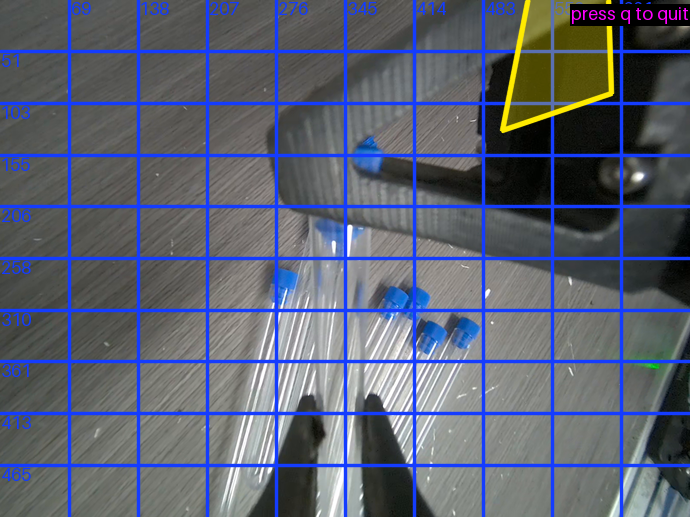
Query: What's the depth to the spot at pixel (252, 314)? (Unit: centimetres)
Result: 18.1
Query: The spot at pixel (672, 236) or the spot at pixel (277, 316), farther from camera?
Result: spot at pixel (277, 316)
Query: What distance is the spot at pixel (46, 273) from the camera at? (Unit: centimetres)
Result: 14.5
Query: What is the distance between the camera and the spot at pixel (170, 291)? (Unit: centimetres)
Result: 16.5
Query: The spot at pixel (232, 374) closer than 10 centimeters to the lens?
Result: no
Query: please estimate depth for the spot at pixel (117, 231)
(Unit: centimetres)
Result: 15.8
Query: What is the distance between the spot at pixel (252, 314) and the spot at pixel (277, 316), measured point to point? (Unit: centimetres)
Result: 1.6
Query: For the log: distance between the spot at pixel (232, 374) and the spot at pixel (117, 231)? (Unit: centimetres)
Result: 10.3
